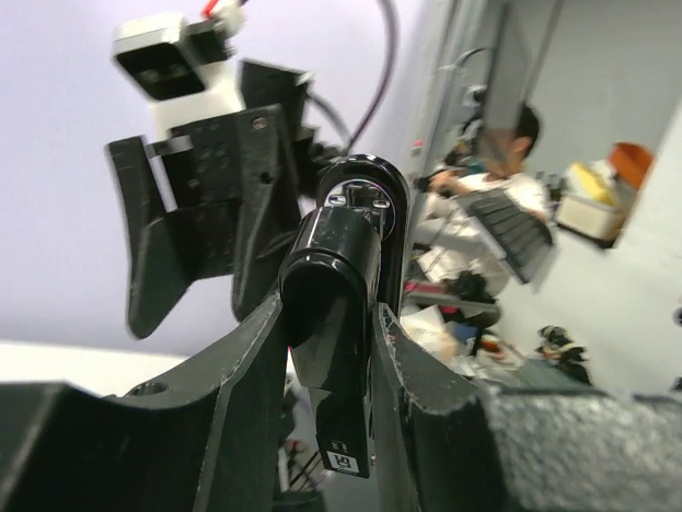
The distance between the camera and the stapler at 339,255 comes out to 11.9 cm.
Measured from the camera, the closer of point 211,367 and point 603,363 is point 211,367.
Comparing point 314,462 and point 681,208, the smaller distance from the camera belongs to point 314,462.
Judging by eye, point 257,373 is 9.3 cm from the camera.
